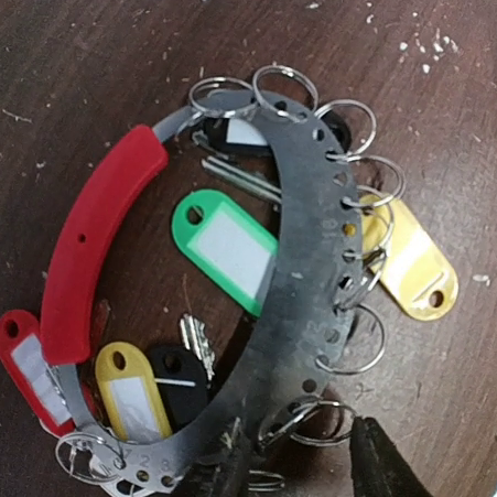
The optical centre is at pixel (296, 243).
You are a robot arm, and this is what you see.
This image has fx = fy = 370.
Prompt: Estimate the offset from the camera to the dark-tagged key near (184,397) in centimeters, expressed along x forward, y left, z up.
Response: (10.4, 3.5, -4.8)

